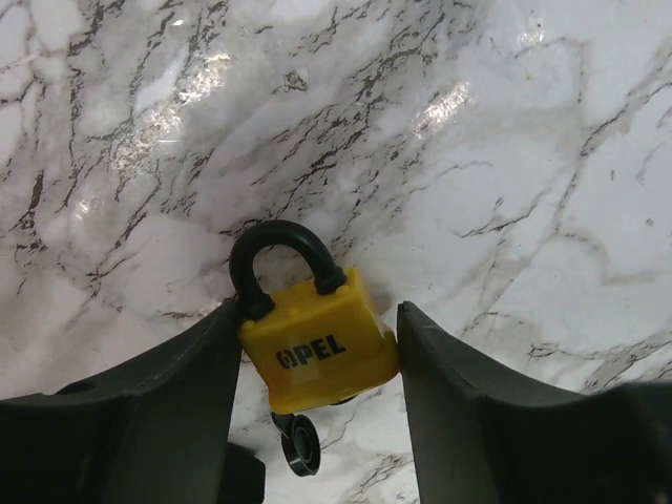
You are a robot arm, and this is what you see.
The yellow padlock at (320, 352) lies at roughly 13.4 cm from the camera.
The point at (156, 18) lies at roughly 10.8 cm from the camera.
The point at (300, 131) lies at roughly 12.6 cm from the camera.
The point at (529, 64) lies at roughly 12.5 cm from the camera.
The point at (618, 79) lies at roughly 13.0 cm from the camera.
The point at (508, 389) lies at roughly 7.0 cm from the camera.
